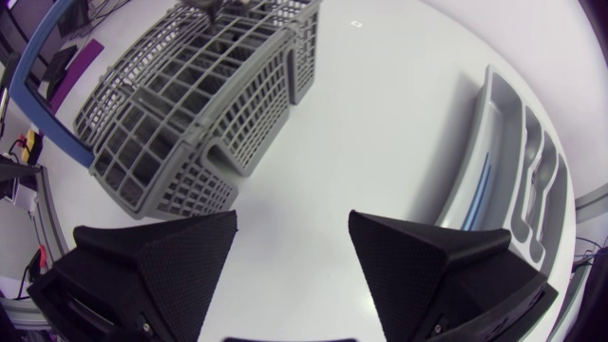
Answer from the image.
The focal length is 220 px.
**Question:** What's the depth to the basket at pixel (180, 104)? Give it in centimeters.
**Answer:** 11.0 cm.

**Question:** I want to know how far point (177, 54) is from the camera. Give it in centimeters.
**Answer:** 12.7 cm.

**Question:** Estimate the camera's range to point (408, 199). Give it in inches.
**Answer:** 8.0 in.

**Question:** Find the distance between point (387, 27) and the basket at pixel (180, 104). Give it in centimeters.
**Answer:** 36.7 cm.

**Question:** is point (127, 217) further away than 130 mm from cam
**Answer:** Yes.

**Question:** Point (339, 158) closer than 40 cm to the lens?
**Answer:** Yes.

